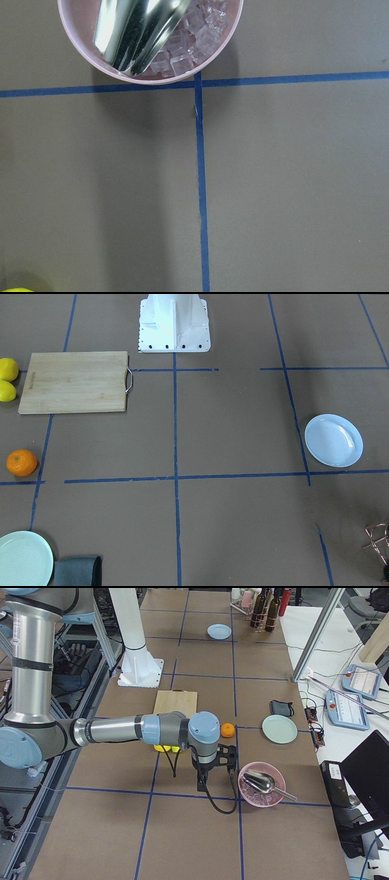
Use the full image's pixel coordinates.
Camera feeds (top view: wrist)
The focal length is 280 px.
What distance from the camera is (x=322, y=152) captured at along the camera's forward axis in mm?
389

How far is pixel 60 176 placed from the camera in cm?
39.5

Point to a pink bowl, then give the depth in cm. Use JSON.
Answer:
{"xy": [176, 48], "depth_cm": 34.1}

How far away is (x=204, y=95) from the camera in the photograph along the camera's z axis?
392mm

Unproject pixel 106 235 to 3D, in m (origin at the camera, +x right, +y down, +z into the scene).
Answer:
(-0.125, 0.127, 0.394)

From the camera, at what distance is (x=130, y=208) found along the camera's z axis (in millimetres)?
393

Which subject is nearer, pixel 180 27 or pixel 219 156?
pixel 180 27

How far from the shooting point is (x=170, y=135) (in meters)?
0.393

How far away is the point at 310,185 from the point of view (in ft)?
1.275

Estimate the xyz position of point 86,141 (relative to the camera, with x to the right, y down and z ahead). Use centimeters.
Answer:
(-15.3, -0.4, 39.5)

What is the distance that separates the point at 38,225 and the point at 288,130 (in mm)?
374

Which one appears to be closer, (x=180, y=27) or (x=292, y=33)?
(x=180, y=27)

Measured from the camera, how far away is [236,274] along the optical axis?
1.276ft

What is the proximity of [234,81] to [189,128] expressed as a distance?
0.090m

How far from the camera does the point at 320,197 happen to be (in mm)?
388

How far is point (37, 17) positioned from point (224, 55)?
27.1 cm

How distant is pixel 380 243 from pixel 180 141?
12.20 inches
